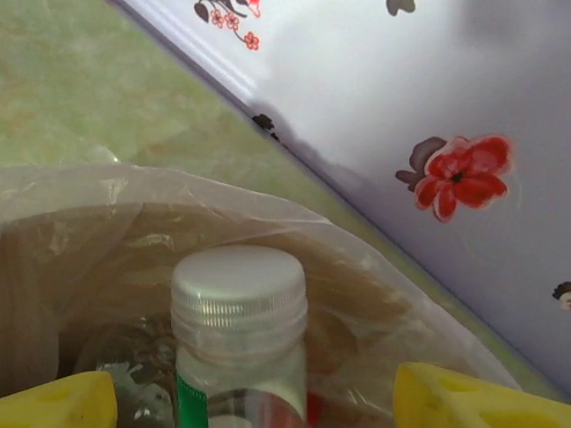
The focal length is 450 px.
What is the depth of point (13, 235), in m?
0.130
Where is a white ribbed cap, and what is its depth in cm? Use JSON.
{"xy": [238, 297], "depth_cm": 11.7}
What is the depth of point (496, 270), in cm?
45.8
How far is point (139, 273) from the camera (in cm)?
16.6
